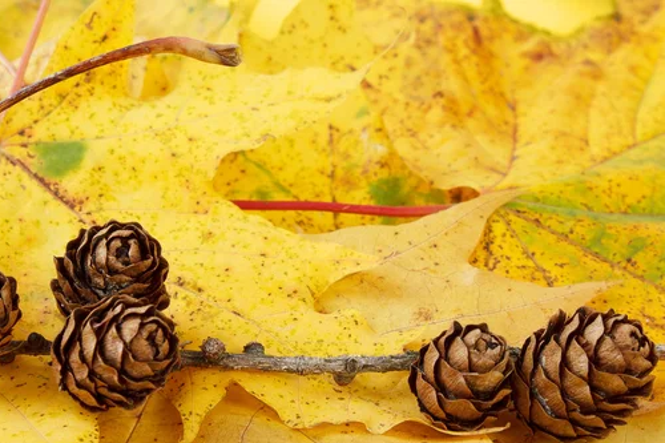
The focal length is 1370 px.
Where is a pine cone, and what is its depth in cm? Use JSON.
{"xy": [583, 374], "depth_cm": 24.8}
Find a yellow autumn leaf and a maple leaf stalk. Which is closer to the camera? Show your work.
Yellow autumn leaf: pixel (390, 321), depth ≈ 27.6 cm
Maple leaf stalk: pixel (346, 208), depth ≈ 31.1 cm
Compare the depths: 27.6 < 31.1
Answer: yellow autumn leaf
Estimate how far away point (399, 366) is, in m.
0.258
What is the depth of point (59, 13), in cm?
35.8
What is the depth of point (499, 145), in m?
0.337
